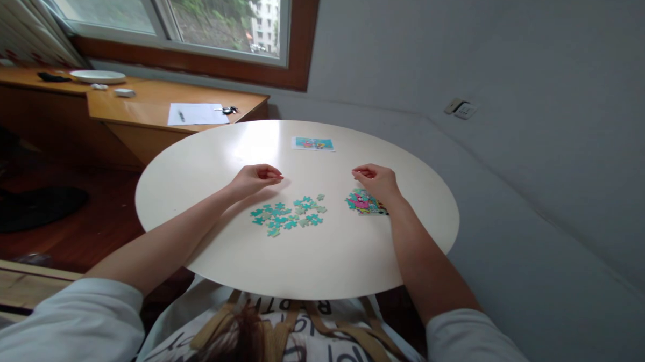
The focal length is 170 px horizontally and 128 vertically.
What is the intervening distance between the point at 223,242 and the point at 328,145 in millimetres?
489

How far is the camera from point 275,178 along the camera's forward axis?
1.190 ft

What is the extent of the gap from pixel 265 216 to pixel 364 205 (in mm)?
217

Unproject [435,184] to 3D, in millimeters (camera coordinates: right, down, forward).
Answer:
(312, 15, 504)

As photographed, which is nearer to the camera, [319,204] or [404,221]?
[404,221]

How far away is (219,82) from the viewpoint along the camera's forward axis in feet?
3.740

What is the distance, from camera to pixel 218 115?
2.396 feet

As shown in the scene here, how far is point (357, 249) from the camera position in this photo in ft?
0.951

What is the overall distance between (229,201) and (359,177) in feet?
0.827

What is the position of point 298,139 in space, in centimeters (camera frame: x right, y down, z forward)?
(-8.5, -19.1, 60.9)

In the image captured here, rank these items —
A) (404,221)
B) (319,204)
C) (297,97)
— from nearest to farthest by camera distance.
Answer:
(404,221), (319,204), (297,97)

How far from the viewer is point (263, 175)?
1.162 feet

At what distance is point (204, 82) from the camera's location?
1.116 metres

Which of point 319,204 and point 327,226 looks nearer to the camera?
point 327,226

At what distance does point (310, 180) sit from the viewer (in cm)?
42.7

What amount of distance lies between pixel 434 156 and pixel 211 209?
1.195 meters

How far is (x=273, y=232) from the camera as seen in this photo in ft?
0.952

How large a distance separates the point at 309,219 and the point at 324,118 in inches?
45.60

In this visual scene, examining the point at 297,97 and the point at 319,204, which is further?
the point at 297,97

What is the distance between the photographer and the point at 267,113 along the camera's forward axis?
1.201 m

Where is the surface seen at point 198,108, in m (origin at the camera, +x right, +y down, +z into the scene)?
(-0.554, -0.428, 0.750)

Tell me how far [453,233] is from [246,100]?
3.963ft

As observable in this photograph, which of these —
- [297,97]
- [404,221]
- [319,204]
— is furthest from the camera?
[297,97]
